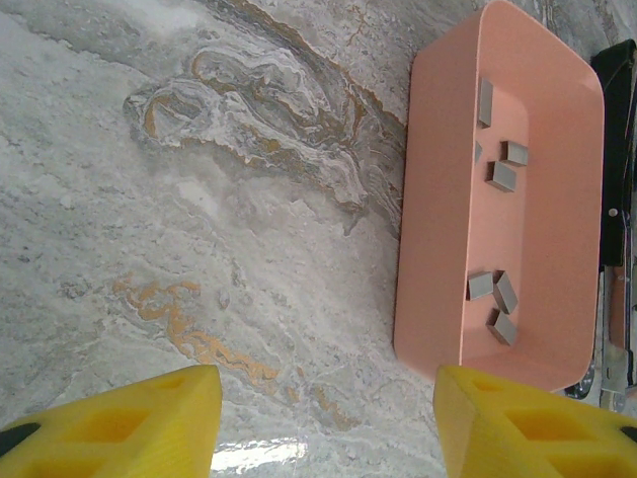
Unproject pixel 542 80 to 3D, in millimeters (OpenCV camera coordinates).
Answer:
(131, -93, 228)

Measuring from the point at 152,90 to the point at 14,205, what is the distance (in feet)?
0.18

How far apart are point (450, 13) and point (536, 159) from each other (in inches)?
4.35

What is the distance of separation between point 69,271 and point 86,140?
40 millimetres

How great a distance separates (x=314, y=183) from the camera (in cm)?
16.9

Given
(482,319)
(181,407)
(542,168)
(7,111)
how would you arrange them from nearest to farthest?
(181,407) < (7,111) < (482,319) < (542,168)

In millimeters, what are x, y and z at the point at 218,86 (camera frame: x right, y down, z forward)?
(-37, -56, 145)

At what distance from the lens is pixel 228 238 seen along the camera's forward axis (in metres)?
0.15

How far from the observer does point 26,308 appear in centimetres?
11.3

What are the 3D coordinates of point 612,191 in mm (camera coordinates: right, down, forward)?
(230, -37, 306)

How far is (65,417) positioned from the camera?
6.6 centimetres

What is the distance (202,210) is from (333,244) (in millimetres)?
60

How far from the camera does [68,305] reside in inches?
4.67

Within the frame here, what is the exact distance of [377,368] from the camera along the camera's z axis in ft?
0.63

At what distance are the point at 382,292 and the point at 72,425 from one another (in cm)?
14.7

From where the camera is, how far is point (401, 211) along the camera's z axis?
200 mm

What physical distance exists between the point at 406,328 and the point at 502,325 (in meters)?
0.09

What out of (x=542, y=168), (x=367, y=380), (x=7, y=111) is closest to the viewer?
(x=7, y=111)

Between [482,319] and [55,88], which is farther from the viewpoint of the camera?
[482,319]

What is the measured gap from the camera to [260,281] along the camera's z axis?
15.5 centimetres

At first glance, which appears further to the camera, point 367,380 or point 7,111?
point 367,380

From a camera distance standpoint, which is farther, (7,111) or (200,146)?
(200,146)

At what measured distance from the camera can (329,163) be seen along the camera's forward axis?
0.570 ft
